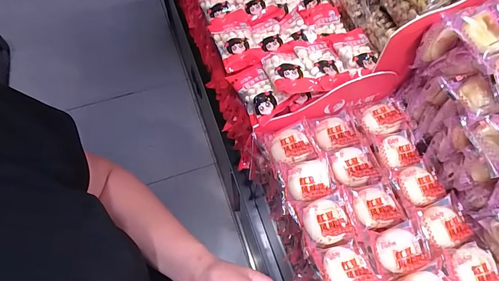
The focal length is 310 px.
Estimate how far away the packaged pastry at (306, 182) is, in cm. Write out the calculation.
Edges: (285, 189), (331, 177)
Physical span: about 7.0 cm
Span in pixels = sqrt((331 - 285)^2 + (189 - 177)^2) = 48 px
Depth = focal length * physical span / span in pixels = 310 * 7.0 / 48 = 45.2 cm
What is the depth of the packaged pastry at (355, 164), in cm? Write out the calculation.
Edges: (331, 167), (378, 167)
Physical span: about 7.3 cm
Span in pixels = 378 - 331 = 47 px
Depth = focal length * physical span / span in pixels = 310 * 7.3 / 47 = 48.1 cm
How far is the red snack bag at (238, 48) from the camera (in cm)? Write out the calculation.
Edges: (231, 29), (247, 67)
Physical span: about 7.0 cm
Span in pixels = sqrt((247 - 231)^2 + (67 - 29)^2) = 41 px
Depth = focal length * physical span / span in pixels = 310 * 7.0 / 41 = 52.9 cm
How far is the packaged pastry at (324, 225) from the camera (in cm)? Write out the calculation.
Edges: (318, 199), (333, 244)
Physical span: about 6.3 cm
Span in pixels = sqrt((333 - 318)^2 + (244 - 199)^2) = 47 px
Depth = focal length * physical span / span in pixels = 310 * 6.3 / 47 = 41.6 cm
